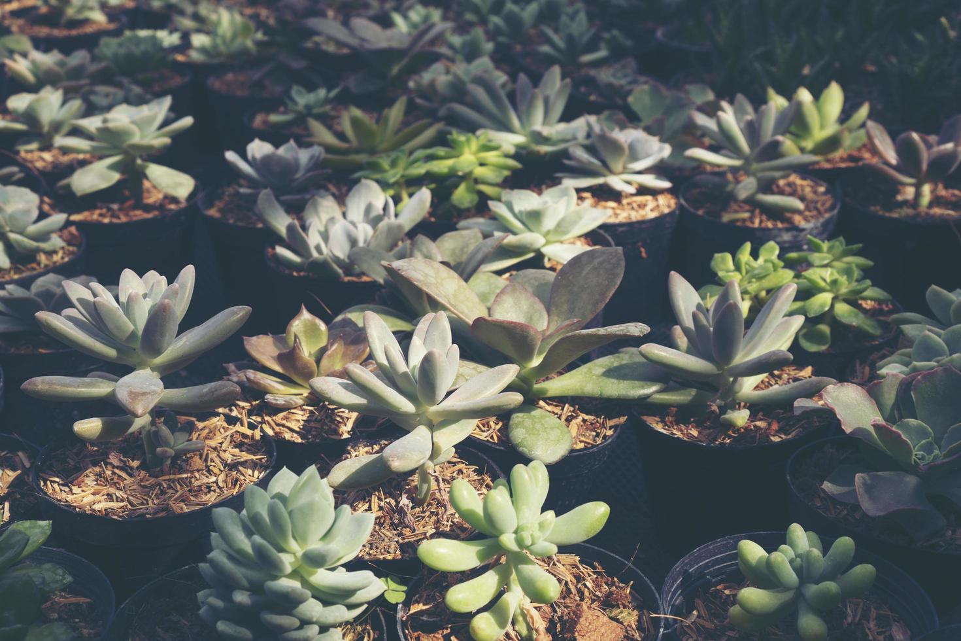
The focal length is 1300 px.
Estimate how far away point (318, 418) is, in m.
0.663
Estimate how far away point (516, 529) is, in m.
0.548
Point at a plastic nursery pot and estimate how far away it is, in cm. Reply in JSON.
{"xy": [715, 485], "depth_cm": 65.0}
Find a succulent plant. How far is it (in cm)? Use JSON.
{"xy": [137, 350], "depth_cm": 60.4}
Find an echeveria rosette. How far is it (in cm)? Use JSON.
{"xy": [540, 336], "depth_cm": 62.7}
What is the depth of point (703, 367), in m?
0.629
